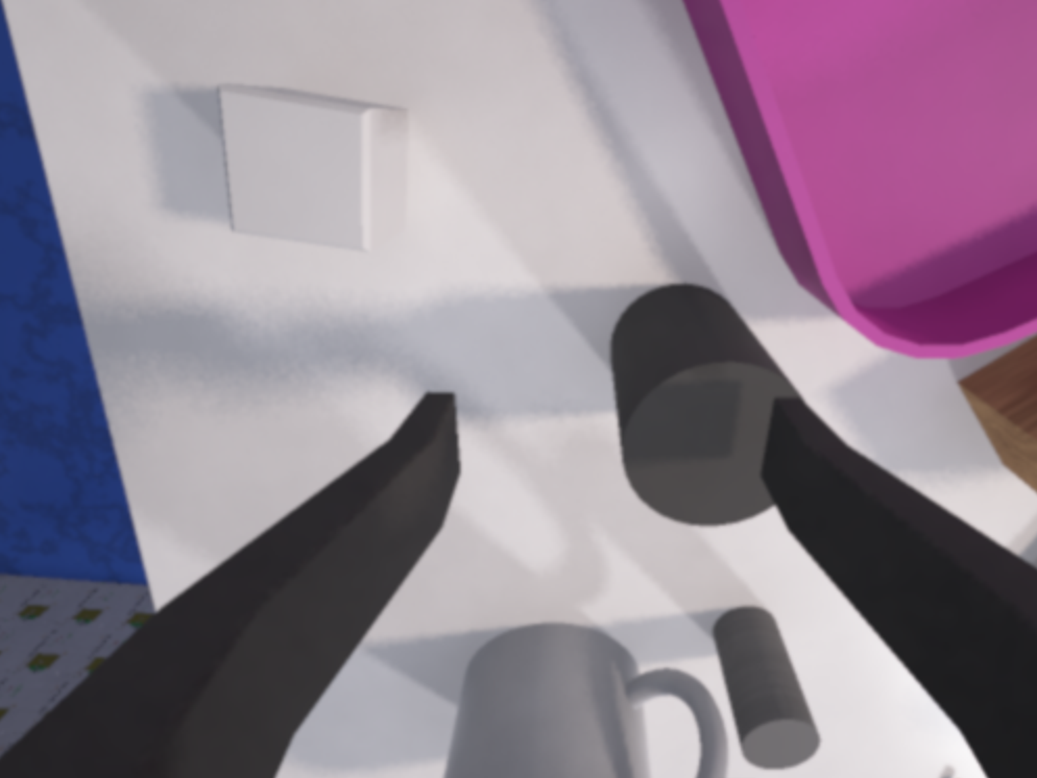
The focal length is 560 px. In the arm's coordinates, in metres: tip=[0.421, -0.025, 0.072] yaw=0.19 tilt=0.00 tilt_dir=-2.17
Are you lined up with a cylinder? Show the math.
Cylinder: at (693, 405)
Where the gripper would land: (602, 322)
Gap right in the picture ≈ 0.019 m
Gap up in the picture ≈ 0.003 m
Picture right, in the arm's axes = (cos(yaw), sin(yaw)) = (cos(0.19), sin(0.19)) = (0.982, 0.189)
Picture up, in the arm's axes = (-sin(yaw), cos(yaw)) = (-0.189, 0.982)
Move = gap right × picture right + gap up × picture up = 0.019 × (0.982, 0.189) + 0.003 × (-0.189, 0.982) = (0.018, 0.007) m
New position = tip + move = (0.421, -0.025) + (0.018, 0.007) = (0.439, -0.018) m
Length of the move = √(0.018² + 0.007²) = 0.019 m
Lined up (within 0.02 m)? 0.019 < 0.02, so yes
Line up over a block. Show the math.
Block: at (314, 165)
Where the gripper would land: (602, 322)
Gap right in the picture ≈ -0.072 m
Gap up in the picture ≈ 0.050 m
Picture right, in the arm's axes = (cos(yaw), sin(yaw)) = (cos(0.19), sin(0.19)) = (0.982, 0.189)
Picture up, in the arm's axes = (-sin(yaw), cos(yaw)) = (-0.189, 0.982)
Move = gap right × picture right + gap up × picture up = -0.072 × (0.982, 0.189) + 0.050 × (-0.189, 0.982) = (-0.080, 0.035) m
New position = tip + move = (0.421, -0.025) + (-0.080, 0.035) = (0.341, 0.010) m
Length of the move = √((-0.080)² + 0.035²) = 0.087 m
Lined up already (within 0.02 m)? 0.087 ≥ 0.02, so no
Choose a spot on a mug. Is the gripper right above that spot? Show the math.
Mug: at (562, 722)
Where the gripper would land: (602, 322)
Gap right in the picture ≈ -0.011 m
Gap up in the picture ≈ -0.140 m
Picture right, in the arm's axes = (cos(yaw), sin(yaw)) = (cos(0.19), sin(0.19)) = (0.982, 0.189)
Picture up, in the arm's axes = (-sin(yaw), cos(yaw)) = (-0.189, 0.982)
Move = gap right × picture right + gap up × picture up = -0.011 × (0.982, 0.189) + (-0.140) × (-0.189, 0.982) = (0.016, -0.140) m
New position = tip + move = (0.421, -0.025) + (0.016, -0.140) = (0.437, -0.165) m
Length of the move = √(0.016² + (-0.140)²) = 0.141 m
Lined up (within 0.02 m)? 0.141 ≥ 0.02, so no
